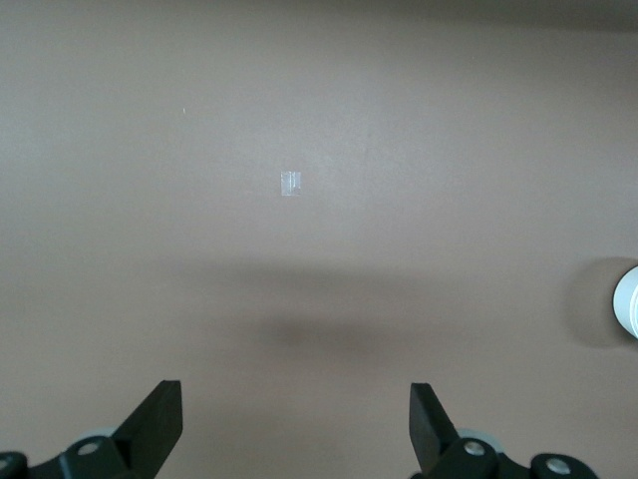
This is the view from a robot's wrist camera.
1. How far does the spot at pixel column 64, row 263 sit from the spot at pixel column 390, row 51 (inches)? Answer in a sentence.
The straight-line distance between the spot at pixel column 390, row 51 and the spot at pixel column 64, row 263 is 19.4 inches.
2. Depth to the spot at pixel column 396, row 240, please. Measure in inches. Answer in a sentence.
Relative to the camera, the spot at pixel column 396, row 240 sits at a depth of 19.3 inches.
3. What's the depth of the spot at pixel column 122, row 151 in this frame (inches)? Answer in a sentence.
From the viewpoint of this photo, the spot at pixel column 122, row 151 is 19.0 inches away.
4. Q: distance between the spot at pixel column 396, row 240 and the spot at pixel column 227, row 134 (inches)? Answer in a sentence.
A straight line from the spot at pixel column 396, row 240 to the spot at pixel column 227, row 134 would be 9.8 inches long.
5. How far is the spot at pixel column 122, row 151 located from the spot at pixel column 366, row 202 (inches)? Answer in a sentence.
The vector from the spot at pixel column 122, row 151 to the spot at pixel column 366, row 202 has a length of 12.4 inches.
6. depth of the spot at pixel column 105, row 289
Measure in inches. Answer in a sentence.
The spot at pixel column 105, row 289 sits 19.7 inches from the camera.
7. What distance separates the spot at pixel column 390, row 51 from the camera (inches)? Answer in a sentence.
The distance from the camera to the spot at pixel column 390, row 51 is 18.4 inches.
